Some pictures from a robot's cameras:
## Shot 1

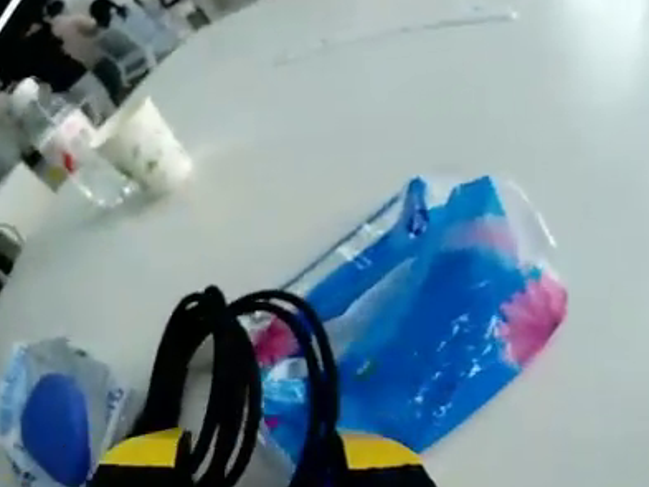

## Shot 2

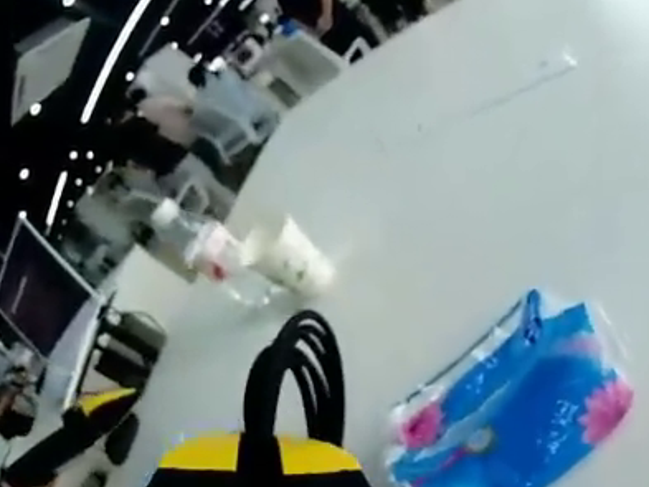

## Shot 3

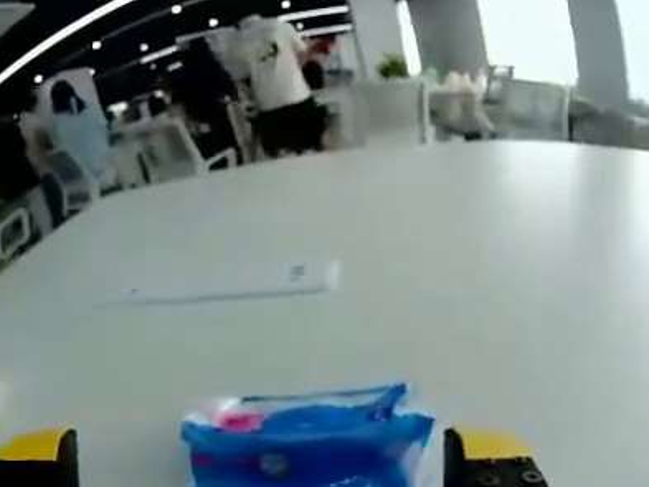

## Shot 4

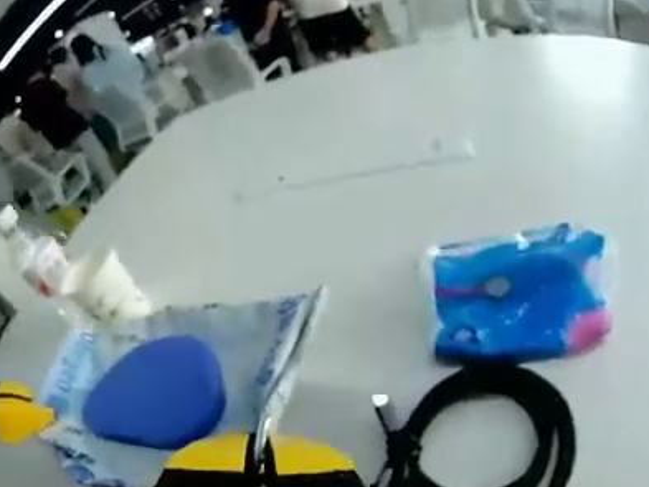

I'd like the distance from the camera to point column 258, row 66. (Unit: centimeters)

Approximately 203.4 cm

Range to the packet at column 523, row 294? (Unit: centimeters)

Approximately 20.1 cm

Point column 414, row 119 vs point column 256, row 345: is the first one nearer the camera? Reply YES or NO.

NO

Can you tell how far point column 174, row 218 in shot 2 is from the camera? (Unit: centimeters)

Approximately 36.0 cm

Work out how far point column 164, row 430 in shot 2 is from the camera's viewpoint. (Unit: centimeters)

Approximately 38.9 cm

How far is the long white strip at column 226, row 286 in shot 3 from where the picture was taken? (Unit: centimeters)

Approximately 36.0 cm

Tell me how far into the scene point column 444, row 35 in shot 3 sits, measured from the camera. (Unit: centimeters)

Approximately 413.5 cm

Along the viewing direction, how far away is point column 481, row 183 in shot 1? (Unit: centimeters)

Approximately 12.4 cm

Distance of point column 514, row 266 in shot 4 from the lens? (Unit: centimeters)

Approximately 19.9 cm

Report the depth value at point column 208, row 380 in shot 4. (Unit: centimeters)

Approximately 15.3 cm

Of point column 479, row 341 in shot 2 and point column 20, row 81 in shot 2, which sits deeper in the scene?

Point column 20, row 81 in shot 2

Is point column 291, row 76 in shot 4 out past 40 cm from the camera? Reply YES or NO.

YES

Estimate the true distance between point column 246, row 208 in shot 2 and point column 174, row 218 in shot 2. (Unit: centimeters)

Approximately 37.4 cm

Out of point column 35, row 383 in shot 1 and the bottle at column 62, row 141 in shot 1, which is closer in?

Point column 35, row 383 in shot 1

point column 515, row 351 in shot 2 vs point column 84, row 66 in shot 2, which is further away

Point column 84, row 66 in shot 2

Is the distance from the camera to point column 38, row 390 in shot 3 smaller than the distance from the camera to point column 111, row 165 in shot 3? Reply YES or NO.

YES

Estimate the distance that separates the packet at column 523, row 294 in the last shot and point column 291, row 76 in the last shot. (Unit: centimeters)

Approximately 85.2 cm

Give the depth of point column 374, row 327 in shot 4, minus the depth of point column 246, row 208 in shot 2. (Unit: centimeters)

-49.4 cm

